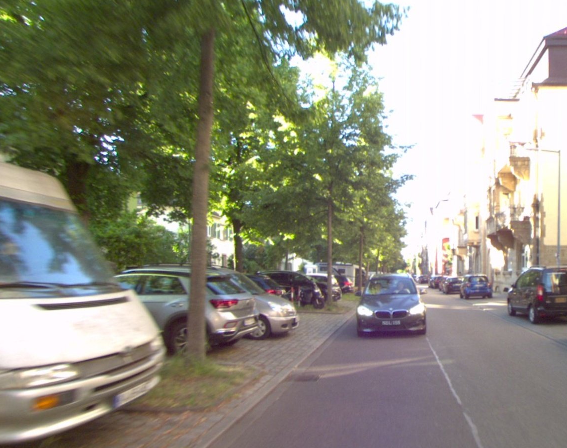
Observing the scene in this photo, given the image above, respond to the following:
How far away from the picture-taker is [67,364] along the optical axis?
3.82 m

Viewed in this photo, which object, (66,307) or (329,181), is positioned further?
(329,181)

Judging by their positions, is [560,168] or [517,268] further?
[517,268]

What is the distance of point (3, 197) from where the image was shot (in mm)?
4727

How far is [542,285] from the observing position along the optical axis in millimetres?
11842

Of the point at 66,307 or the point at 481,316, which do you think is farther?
the point at 481,316

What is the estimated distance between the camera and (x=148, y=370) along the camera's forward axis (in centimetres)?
475

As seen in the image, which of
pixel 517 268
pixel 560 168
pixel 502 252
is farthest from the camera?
pixel 502 252

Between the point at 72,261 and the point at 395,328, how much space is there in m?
7.26

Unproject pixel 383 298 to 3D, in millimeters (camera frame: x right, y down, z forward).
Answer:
(2714, 1936, 11535)

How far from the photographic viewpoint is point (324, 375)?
25.1 feet

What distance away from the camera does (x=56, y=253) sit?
4.85 meters

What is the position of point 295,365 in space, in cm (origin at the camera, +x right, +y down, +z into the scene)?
(30, 267, 849)

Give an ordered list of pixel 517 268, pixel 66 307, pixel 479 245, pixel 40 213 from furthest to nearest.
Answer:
pixel 479 245
pixel 517 268
pixel 40 213
pixel 66 307

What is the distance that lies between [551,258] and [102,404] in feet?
78.1

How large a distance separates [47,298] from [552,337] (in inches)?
429

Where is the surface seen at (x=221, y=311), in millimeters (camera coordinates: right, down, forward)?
(-959, 1568, 8358)

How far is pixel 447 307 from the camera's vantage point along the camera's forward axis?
20009 mm

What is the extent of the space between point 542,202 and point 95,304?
920 inches

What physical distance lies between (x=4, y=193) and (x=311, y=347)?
7129 millimetres

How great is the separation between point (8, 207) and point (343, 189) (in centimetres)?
1549

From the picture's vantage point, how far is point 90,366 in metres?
3.97

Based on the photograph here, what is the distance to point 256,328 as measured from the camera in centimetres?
953
